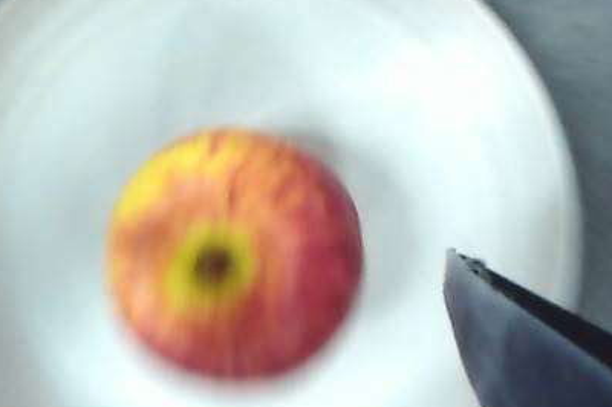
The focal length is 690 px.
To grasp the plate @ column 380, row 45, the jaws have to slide right.
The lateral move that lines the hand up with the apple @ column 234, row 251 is 3 millimeters to the right.
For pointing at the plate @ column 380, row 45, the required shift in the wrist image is up.
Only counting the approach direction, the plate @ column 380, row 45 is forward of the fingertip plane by 105 millimeters.
